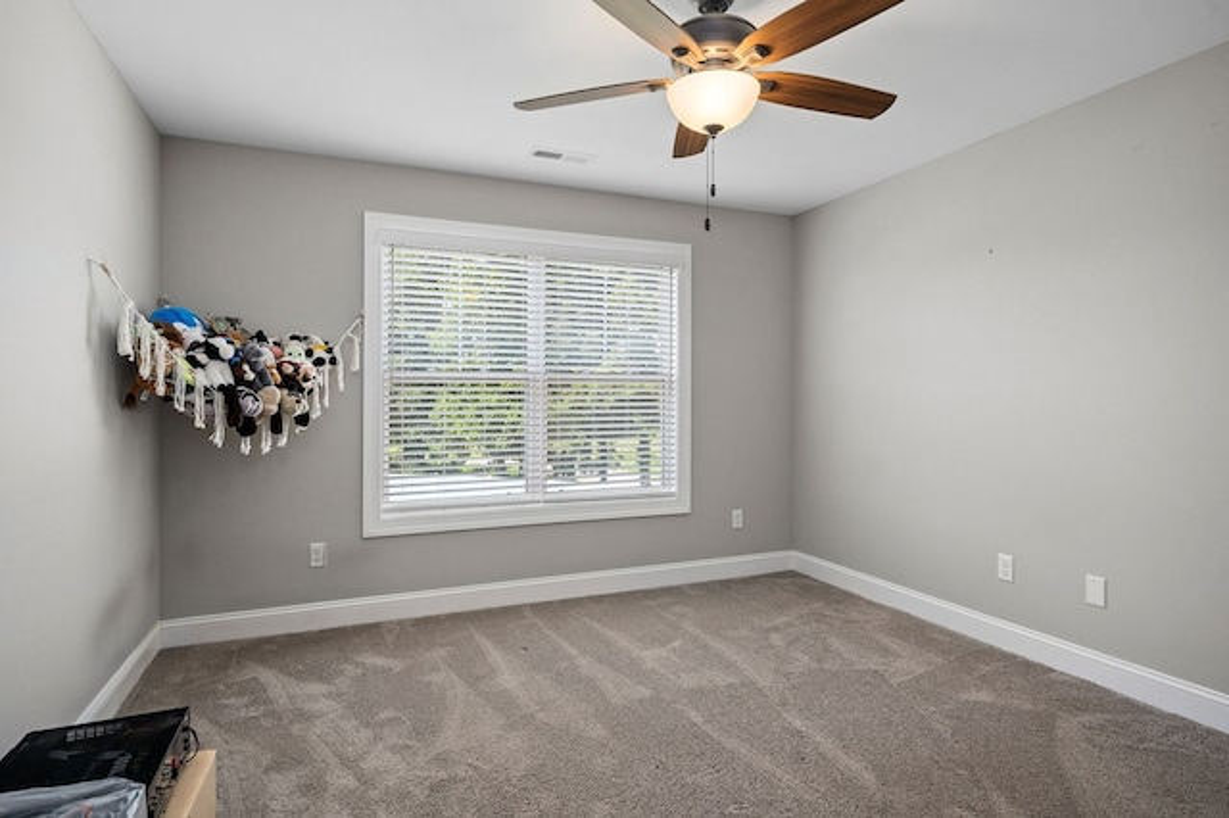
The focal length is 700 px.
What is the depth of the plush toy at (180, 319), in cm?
305.7
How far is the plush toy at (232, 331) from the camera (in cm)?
337.9
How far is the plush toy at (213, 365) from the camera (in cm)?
304.5
